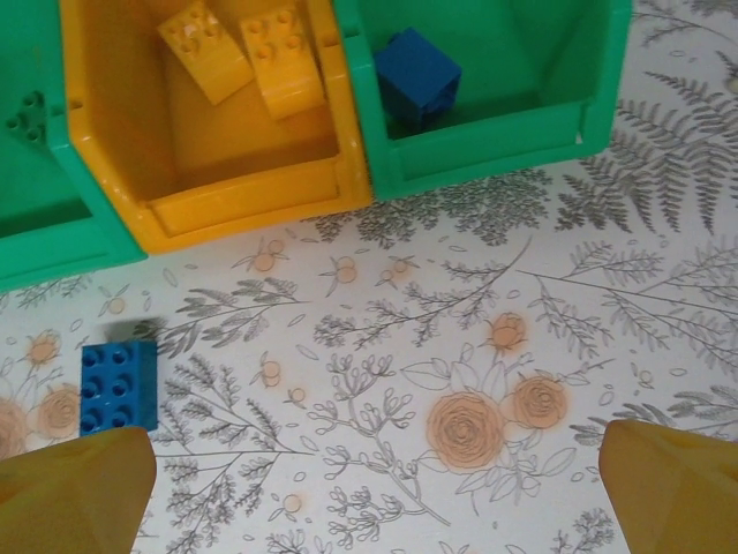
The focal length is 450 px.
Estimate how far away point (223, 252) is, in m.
0.260
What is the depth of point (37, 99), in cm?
25.6
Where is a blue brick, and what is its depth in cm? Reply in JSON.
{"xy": [119, 384], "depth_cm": 22.9}
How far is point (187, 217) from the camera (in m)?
0.221
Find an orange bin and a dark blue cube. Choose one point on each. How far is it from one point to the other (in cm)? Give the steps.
Orange bin: pixel (248, 196), depth ~ 22.0 cm
Dark blue cube: pixel (418, 75), depth ~ 23.2 cm
Difference in the image plane ~ 10.6 cm
Depth difference = 23.2 - 22.0 = 1.2 cm
Straight-line distance = sqrt(difference in the image plane**2 + depth difference**2) = sqrt(10.6**2 + 1.2**2) = 10.7 cm
